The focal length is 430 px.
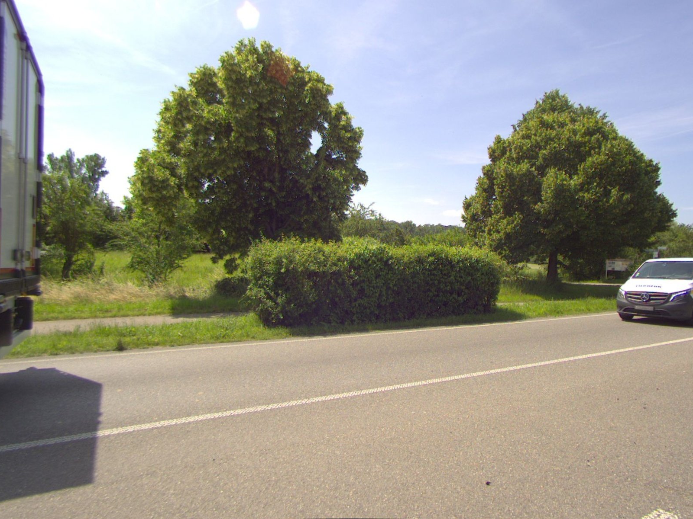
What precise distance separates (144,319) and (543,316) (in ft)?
34.5

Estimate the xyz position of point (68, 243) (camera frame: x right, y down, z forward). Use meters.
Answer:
(-2.73, -0.15, 4.24)

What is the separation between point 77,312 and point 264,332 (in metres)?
4.24

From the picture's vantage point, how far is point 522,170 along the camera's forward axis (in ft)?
72.7

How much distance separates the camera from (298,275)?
9.75m

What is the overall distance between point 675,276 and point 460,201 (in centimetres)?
1753

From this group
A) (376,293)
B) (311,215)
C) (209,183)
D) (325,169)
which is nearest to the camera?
(376,293)

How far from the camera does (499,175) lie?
2326 cm

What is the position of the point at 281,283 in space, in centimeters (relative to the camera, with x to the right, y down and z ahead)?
(-152, 54, 996)

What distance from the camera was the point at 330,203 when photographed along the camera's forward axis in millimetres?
15504

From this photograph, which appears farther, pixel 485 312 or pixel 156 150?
pixel 156 150

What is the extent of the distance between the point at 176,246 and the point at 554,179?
1883 cm

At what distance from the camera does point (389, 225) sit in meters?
29.9

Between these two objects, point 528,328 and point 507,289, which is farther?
point 507,289

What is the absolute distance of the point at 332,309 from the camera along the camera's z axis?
34.2 ft

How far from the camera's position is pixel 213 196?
56.0 ft

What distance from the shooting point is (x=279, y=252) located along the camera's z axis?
976 centimetres

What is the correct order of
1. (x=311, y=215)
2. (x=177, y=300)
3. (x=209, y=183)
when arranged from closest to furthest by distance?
(x=177, y=300), (x=209, y=183), (x=311, y=215)

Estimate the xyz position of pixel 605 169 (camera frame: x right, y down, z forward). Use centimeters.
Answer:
(1263, -423, 2063)

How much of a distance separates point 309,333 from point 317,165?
8135 mm

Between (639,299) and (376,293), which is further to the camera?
(639,299)

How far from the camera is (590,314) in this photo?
12711 mm

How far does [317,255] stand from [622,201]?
1734 cm
